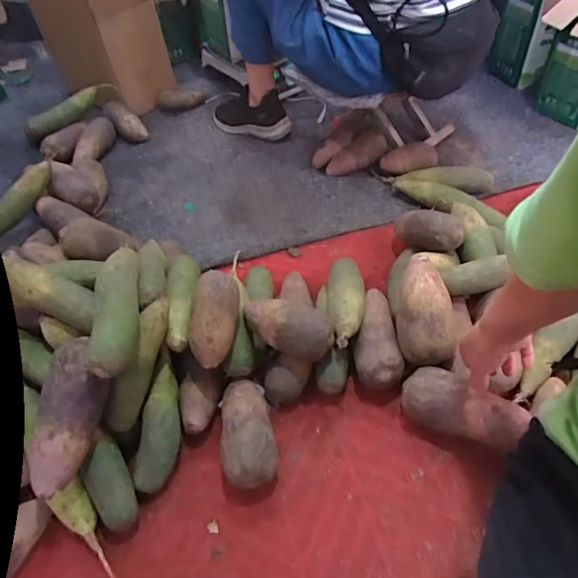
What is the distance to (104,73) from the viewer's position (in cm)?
137.3

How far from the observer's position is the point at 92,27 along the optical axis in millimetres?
1204

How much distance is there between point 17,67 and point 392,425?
6.018 feet

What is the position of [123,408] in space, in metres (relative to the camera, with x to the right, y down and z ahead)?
(-0.224, 0.162, 0.628)

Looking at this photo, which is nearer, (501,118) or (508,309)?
(508,309)

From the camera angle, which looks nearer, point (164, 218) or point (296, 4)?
point (296, 4)

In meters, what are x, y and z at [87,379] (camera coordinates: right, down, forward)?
(-0.252, 0.114, 0.582)

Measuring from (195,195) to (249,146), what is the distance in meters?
0.208

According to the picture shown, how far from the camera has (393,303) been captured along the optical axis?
74.8 centimetres

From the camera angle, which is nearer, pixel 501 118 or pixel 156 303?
pixel 156 303

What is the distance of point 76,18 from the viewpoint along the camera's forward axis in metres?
1.233

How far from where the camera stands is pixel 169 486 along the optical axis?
63.7cm

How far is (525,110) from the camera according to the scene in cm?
120.9

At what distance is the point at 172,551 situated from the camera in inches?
23.05

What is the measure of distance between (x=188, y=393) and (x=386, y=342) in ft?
0.990

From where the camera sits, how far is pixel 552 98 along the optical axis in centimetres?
114.8

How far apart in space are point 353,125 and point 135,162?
0.565 m

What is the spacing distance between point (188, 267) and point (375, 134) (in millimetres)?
603

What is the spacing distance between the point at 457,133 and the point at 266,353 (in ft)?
2.622

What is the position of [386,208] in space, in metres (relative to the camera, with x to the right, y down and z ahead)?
(0.206, -0.171, 0.982)

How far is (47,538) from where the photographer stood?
1.997 feet

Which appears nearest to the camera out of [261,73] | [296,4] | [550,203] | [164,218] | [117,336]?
[550,203]

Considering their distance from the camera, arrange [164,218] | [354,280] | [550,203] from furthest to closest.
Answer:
1. [164,218]
2. [354,280]
3. [550,203]
